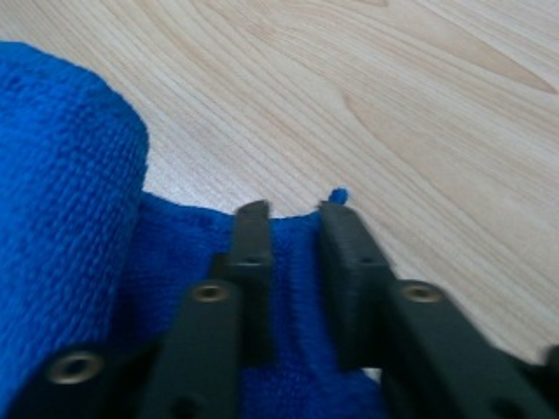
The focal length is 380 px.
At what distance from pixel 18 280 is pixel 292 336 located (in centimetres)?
5.6

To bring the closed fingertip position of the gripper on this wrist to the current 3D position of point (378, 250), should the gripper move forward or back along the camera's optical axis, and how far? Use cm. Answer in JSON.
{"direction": "back", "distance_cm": 3.4}

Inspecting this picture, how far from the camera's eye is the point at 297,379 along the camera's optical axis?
83 millimetres

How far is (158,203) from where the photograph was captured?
0.101m

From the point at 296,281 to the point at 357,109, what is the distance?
0.074 metres

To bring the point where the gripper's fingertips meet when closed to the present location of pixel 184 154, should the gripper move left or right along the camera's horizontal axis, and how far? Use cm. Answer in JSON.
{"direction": "left", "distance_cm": 3.6}

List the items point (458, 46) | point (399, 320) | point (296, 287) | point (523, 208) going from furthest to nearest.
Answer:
point (458, 46) > point (523, 208) > point (296, 287) > point (399, 320)

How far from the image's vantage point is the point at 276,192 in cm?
12.4

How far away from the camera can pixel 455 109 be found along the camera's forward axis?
0.137 meters

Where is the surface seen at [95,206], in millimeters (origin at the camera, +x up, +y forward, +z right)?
(1, 73, -36)

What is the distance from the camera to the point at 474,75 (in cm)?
14.3

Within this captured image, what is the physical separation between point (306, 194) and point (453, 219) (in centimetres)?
4.6

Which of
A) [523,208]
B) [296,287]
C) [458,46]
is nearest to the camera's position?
[296,287]

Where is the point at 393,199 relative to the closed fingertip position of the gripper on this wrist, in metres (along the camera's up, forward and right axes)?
(0.009, 0.011, 0.033)

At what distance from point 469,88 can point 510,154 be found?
0.029m

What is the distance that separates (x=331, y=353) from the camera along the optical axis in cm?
8.4

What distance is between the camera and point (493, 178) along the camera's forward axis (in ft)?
0.415

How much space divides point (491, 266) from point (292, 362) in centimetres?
6.9

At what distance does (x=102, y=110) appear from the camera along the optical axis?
3.03 inches

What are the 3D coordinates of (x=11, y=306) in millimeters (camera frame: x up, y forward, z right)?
(-18, 66, -48)

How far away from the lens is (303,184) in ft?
0.412

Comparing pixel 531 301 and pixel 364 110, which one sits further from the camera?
pixel 364 110

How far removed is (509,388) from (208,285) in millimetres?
48

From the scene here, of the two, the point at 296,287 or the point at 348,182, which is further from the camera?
the point at 348,182

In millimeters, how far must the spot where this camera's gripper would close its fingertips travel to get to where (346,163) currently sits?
33

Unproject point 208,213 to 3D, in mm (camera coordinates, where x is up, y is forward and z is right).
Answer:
(-1, 106, -20)
